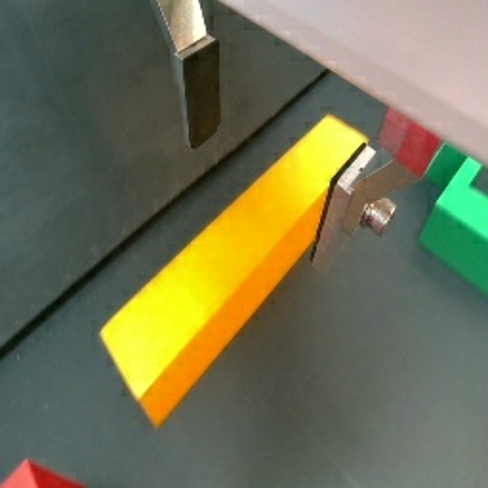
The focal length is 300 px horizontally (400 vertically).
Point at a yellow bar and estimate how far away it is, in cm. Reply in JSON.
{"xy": [174, 328], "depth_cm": 15.1}
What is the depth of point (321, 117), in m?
0.298
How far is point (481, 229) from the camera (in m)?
0.182
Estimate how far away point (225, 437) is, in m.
0.160
